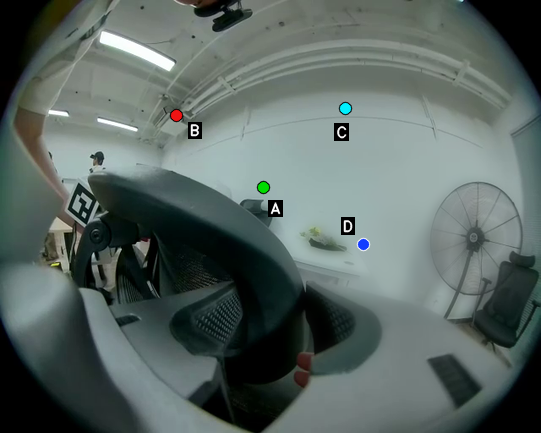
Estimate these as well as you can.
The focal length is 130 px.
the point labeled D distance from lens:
1.2 metres
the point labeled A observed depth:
1.8 metres
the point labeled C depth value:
1.2 metres
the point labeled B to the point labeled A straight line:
3.3 metres
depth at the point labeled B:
2.3 metres
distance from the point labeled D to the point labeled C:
1.7 metres
